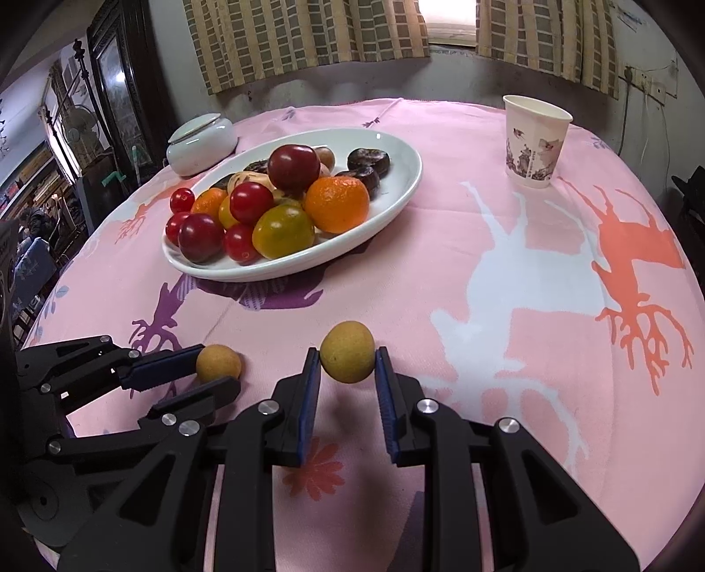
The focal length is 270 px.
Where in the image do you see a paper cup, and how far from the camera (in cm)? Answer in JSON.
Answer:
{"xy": [534, 141], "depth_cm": 17.5}

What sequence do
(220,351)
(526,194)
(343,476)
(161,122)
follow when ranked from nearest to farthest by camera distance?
(343,476) → (220,351) → (526,194) → (161,122)

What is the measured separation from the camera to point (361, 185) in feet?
0.589

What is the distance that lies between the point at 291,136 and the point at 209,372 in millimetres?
307

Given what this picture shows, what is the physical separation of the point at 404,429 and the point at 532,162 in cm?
25.5

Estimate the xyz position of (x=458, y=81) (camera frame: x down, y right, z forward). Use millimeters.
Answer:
(-675, 356, 642)

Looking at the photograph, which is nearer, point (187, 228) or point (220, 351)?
point (220, 351)

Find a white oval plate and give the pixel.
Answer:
[397, 194]

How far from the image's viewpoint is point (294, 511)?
0.094m

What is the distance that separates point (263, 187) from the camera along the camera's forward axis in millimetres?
176

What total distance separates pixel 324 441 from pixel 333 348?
0.050m

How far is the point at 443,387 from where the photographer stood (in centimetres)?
12.3

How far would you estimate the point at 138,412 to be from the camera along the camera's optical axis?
5.32 inches

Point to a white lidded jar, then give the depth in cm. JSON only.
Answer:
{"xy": [201, 143], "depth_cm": 35.6}

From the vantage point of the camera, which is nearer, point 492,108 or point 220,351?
point 220,351

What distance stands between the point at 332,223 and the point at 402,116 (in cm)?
30.0

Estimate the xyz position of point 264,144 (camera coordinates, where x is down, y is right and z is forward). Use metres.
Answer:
(-0.191, -0.112, 0.313)

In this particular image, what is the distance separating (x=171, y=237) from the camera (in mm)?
200

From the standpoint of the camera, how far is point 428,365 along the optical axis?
132mm

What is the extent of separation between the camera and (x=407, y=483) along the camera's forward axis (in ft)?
0.318
